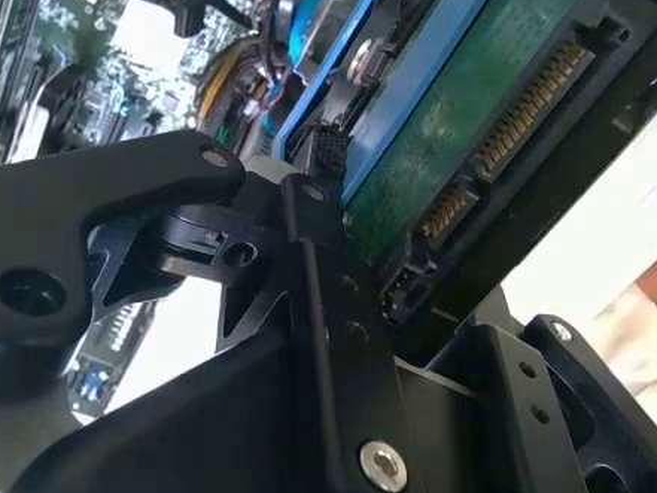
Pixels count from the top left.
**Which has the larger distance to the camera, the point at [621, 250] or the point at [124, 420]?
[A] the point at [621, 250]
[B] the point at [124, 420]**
A

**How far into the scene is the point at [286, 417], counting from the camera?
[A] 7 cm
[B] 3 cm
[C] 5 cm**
A

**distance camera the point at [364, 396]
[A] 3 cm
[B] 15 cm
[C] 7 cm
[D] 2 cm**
C

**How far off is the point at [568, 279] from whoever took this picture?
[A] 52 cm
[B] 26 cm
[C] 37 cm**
A

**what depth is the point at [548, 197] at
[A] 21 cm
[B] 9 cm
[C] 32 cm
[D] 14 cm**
B

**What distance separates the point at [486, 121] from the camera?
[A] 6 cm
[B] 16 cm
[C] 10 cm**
C

